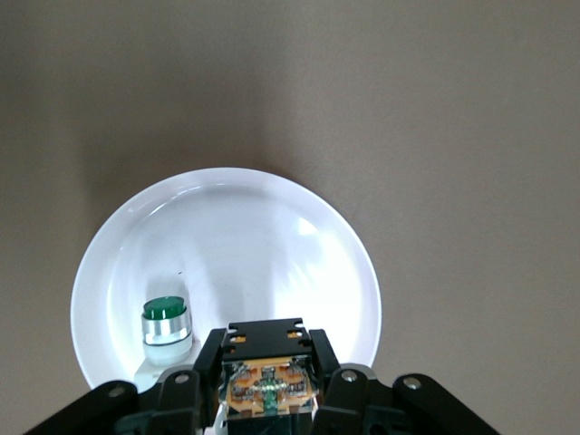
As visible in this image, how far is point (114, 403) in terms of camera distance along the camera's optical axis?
10.2cm

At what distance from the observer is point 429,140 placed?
0.220 metres

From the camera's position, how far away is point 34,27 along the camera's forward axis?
0.198 metres

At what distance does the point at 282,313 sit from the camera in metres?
0.223

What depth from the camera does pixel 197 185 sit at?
204 millimetres

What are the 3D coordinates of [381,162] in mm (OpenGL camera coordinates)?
(56, 35, -220)

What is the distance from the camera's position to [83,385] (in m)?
0.227

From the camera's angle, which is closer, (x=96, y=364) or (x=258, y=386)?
(x=258, y=386)

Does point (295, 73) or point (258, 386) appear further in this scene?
point (295, 73)

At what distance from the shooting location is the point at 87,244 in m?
0.215

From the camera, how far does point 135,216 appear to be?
0.669 feet

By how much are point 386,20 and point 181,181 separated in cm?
15.5

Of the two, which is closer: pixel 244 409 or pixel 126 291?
pixel 244 409

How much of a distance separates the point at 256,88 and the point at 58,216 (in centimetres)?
14.4

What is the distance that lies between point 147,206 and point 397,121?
0.523 feet

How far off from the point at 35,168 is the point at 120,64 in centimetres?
8.0

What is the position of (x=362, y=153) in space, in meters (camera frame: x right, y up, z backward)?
(0.044, 0.041, -0.219)
